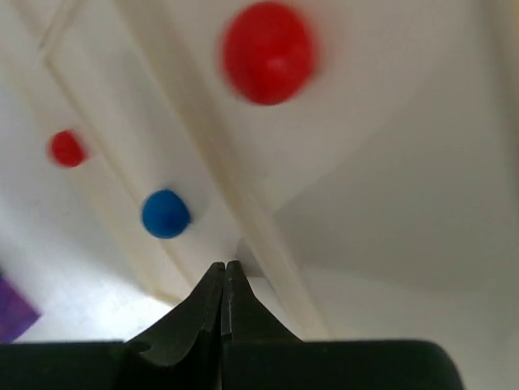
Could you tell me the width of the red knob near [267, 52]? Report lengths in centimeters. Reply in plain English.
The breadth of the red knob near [267, 52] is about 1.8 cm.
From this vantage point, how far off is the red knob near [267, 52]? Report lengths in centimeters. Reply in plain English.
Along the camera's viewing axis, the red knob near [267, 52] is 7.2 cm out.
